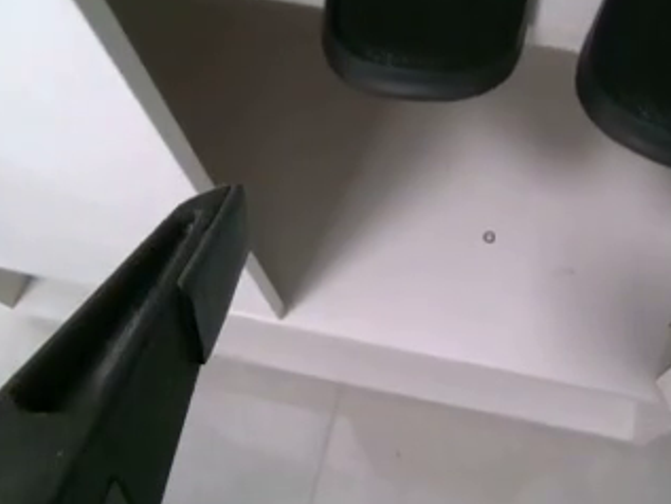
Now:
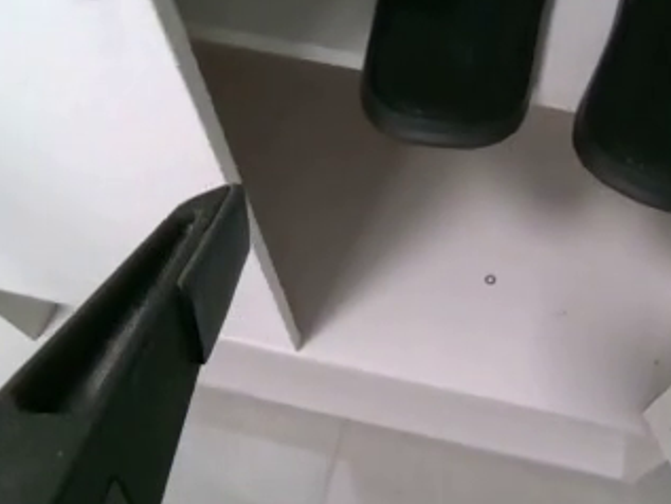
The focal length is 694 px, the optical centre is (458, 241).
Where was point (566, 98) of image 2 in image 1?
[568, 36]
